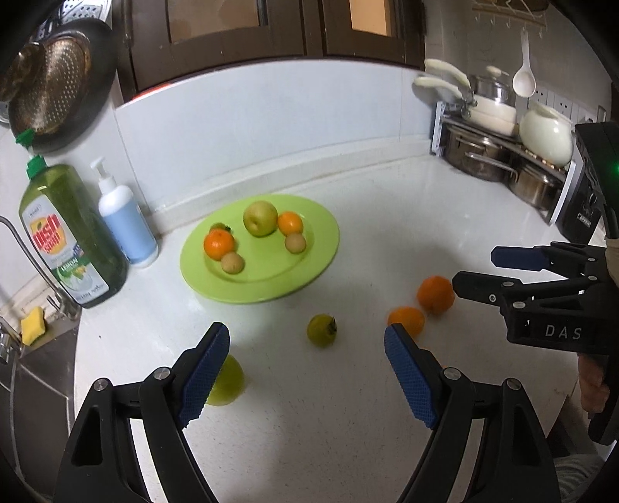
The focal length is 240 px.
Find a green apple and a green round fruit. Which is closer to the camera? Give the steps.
Green apple: at (261, 213), depth ~ 30.7 cm
Green round fruit: at (228, 385), depth ~ 15.9 cm
Comparison: 15.9 < 30.7
Closer: green round fruit
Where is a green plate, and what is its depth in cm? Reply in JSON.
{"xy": [274, 273], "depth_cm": 28.4}
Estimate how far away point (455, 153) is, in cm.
48.3
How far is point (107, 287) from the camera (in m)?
0.263
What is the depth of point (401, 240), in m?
0.316
